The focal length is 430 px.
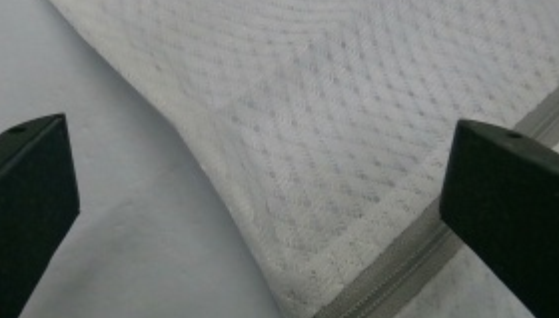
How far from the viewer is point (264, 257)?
0.402 feet

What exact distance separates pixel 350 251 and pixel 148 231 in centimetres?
5.7

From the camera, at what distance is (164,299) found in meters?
0.11

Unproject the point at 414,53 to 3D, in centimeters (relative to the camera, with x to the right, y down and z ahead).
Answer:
(4.7, -3.8, 16.0)

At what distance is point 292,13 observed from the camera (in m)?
0.16

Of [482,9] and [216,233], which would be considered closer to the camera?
[216,233]

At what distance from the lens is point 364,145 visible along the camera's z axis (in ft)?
0.47

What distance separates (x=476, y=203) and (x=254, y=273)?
0.06m

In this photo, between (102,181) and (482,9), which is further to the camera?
(482,9)

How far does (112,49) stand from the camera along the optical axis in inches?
5.47

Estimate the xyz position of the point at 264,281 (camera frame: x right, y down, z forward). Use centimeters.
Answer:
(-0.4, 3.3, 12.0)

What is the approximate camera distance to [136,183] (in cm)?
12.5

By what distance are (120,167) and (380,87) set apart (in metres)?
0.09

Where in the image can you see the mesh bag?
(366, 71)

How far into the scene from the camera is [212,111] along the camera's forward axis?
13.7cm

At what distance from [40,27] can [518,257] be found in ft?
0.50

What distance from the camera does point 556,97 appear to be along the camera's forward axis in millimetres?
163
